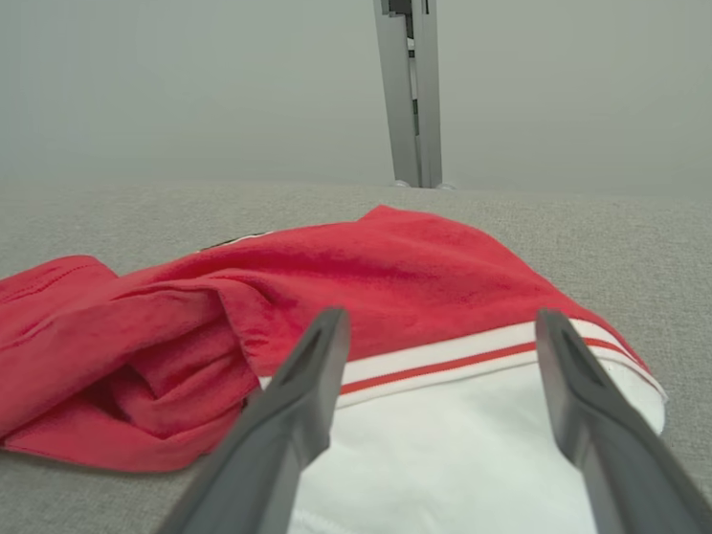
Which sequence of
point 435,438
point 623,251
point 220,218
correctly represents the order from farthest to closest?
point 220,218 → point 623,251 → point 435,438

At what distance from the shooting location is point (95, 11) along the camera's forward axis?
71.6cm

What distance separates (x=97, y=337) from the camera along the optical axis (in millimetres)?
200

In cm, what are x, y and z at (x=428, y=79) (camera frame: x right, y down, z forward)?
(9.7, -24.8, 62.8)

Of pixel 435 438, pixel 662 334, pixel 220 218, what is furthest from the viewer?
pixel 220 218

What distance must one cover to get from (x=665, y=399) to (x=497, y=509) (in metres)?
0.093

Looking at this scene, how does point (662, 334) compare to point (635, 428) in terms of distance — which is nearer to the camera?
point (635, 428)

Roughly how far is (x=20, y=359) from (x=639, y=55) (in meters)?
0.636

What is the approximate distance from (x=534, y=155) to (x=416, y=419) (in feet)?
1.787

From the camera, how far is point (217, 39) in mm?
687

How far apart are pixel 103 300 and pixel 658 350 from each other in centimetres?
24.9

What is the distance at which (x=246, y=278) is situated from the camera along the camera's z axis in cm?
20.0

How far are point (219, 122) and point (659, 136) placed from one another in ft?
2.045

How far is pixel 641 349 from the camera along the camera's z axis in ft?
0.691

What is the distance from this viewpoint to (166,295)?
0.199 metres

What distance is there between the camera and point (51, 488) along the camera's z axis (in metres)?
0.212

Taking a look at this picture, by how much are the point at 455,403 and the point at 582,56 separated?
53.5cm

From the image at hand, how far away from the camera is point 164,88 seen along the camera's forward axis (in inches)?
29.67

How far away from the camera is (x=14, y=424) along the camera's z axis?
0.213 m

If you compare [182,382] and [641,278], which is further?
[641,278]

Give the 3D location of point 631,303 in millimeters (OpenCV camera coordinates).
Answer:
(149, 20, 239)

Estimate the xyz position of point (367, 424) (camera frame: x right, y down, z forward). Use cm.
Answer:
(0.5, 6.0, 17.9)

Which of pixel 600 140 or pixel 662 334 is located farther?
pixel 600 140
